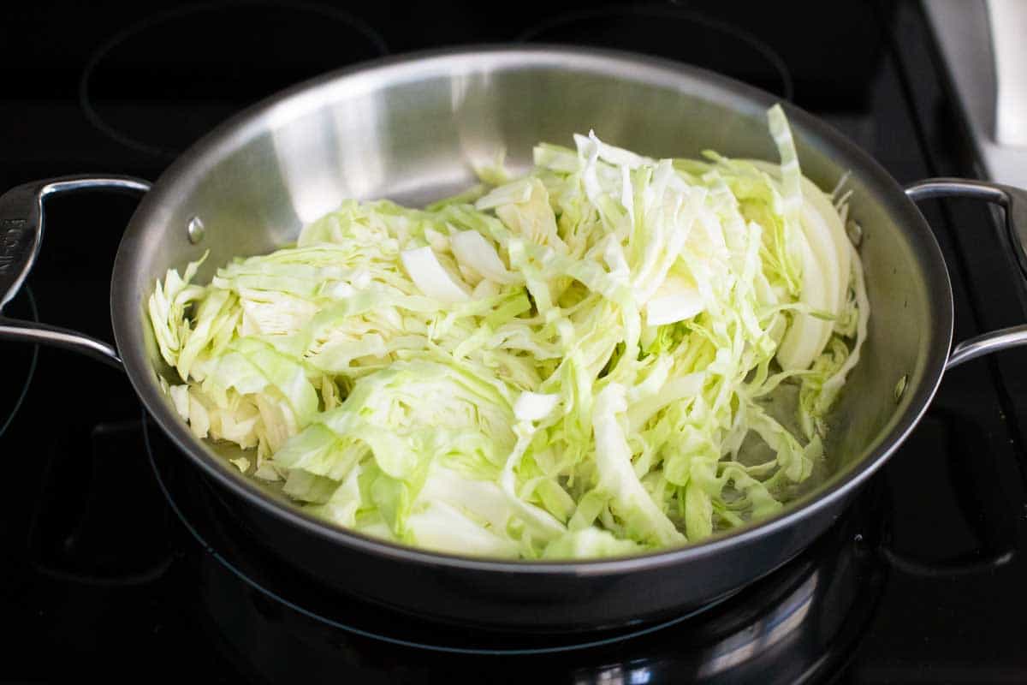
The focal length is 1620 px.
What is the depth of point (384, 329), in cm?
54.4
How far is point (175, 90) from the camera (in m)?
0.670
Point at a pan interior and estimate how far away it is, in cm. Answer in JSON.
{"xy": [513, 116], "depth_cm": 62.7}
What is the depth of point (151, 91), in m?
0.667
